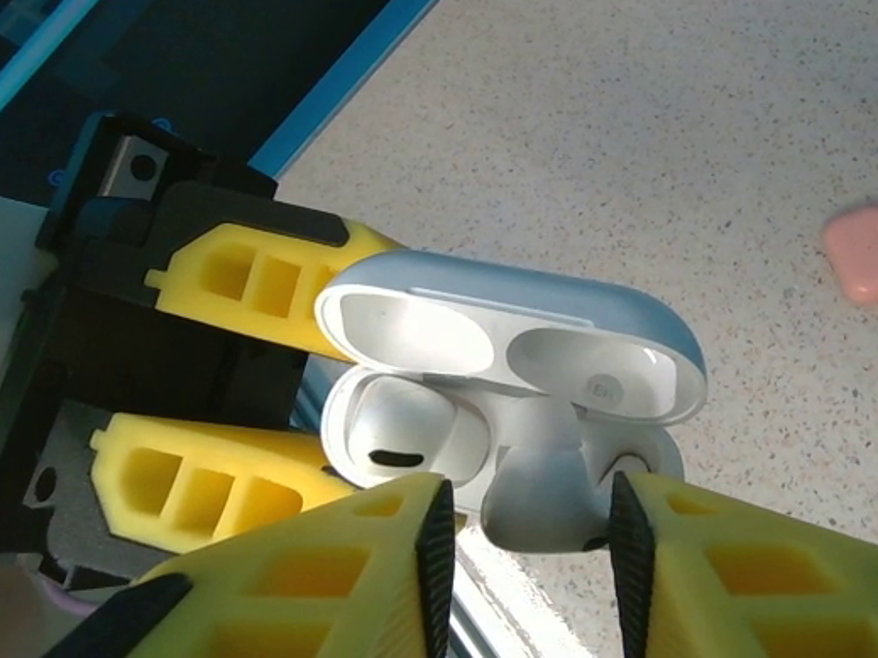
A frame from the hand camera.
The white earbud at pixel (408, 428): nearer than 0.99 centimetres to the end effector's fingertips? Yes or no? no
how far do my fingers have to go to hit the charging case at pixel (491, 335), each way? It's 0.6 centimetres left, 2.0 centimetres up and 1.3 centimetres forward.
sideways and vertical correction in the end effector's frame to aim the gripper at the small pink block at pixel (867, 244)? The alignment correction needed for the small pink block at pixel (867, 244) in the gripper's own frame is 20.5 centimetres right and 9.6 centimetres down.
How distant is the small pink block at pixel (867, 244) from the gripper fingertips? About 37.0 centimetres from the small pink block at pixel (867, 244).
